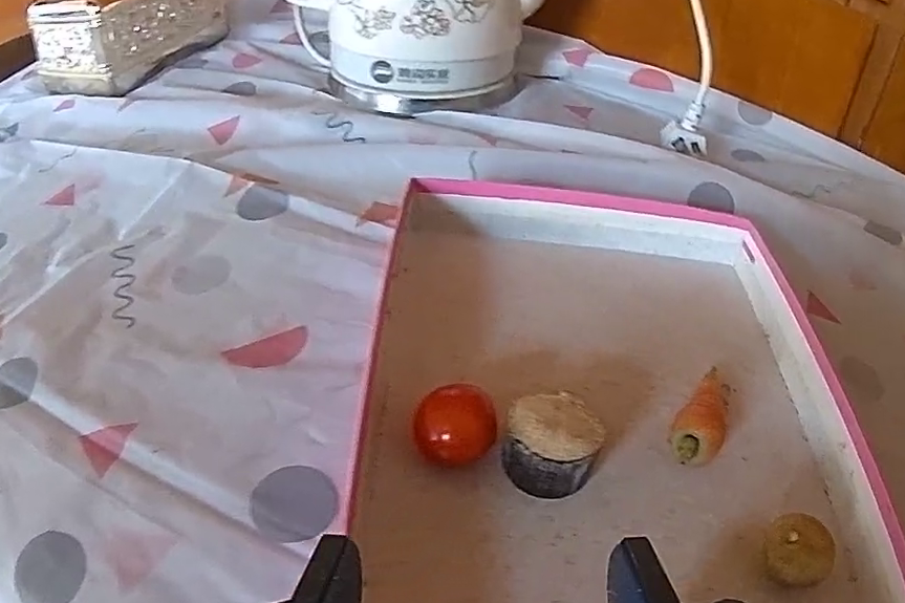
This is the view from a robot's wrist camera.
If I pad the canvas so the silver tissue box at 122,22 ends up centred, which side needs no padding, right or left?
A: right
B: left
A
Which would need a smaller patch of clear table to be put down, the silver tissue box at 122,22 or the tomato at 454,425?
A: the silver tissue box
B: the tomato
B
